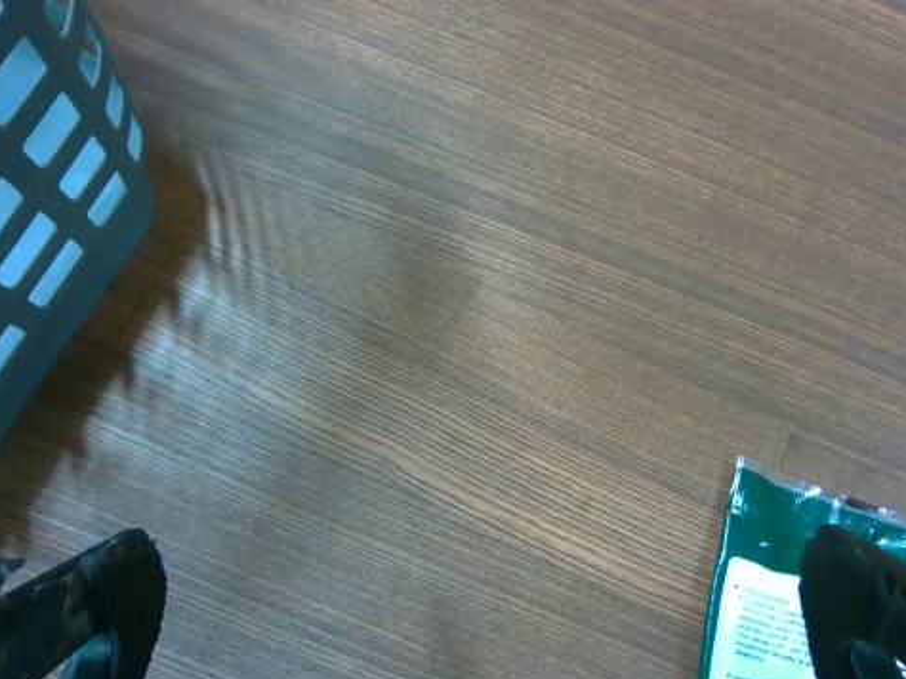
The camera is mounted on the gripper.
The basket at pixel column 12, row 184 is positioned to the gripper's left.
The straight-line distance between the gripper tips and the green packet is 22 cm.
The approach depth from the fingertips to the basket is about 12 cm.
